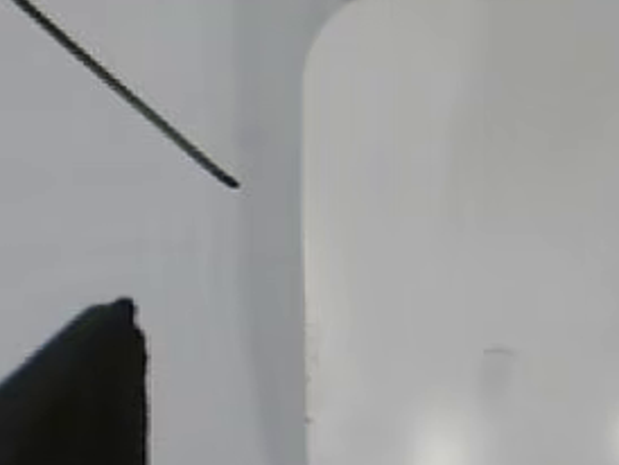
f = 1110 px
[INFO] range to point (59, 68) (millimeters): 205
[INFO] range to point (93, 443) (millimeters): 106
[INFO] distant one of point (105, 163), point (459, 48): point (105, 163)
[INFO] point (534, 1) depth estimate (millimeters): 158
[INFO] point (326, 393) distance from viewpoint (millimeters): 189
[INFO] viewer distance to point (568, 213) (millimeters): 169
